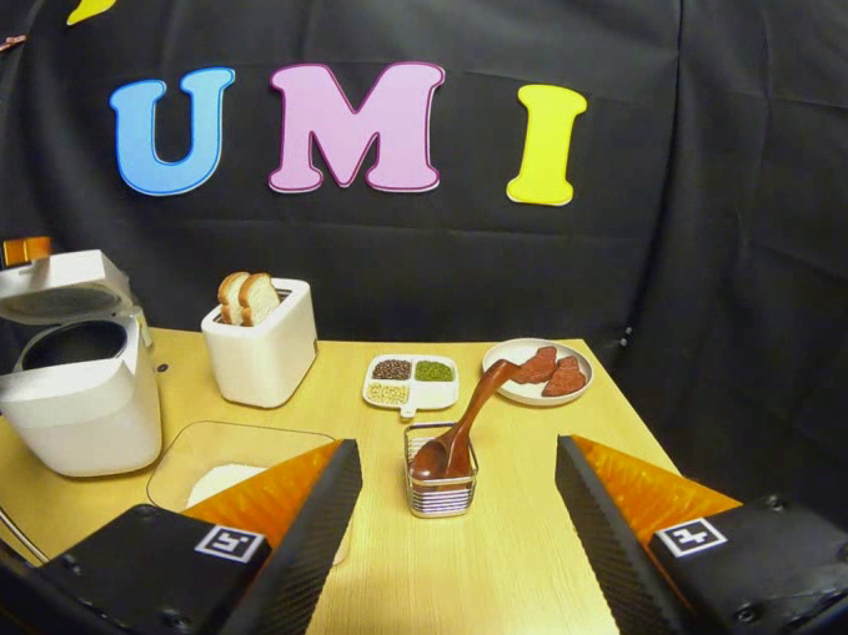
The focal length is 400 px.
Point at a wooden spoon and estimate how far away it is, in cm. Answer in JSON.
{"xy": [472, 414], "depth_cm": 42.3}
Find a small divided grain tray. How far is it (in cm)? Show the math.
Position in the image: (410, 383)
Endpoints: (362, 386), (460, 386)
Size in pixels = 460 - 362 = 98 px
Actual size ≈ 16.6 cm
Depth = focal length × actual size / size in pixels = 400 × 16.6 / 98 = 67.8 cm
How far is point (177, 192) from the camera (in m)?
0.721
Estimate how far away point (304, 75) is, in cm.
70.8
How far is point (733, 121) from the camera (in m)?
0.714
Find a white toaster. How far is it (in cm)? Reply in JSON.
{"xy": [261, 346], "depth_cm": 52.3}
